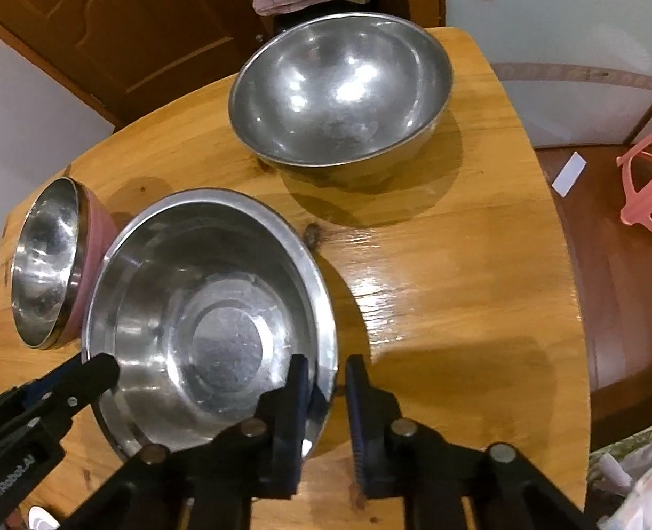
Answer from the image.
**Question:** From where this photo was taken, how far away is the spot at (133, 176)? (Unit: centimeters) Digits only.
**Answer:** 23.9

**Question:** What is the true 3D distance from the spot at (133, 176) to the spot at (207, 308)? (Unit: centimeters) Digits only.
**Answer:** 15.1

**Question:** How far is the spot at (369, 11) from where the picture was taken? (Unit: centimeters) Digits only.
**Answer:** 59.9

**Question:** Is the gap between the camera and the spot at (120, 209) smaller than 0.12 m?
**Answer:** Nope.

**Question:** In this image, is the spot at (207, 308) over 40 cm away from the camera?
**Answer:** Nope.

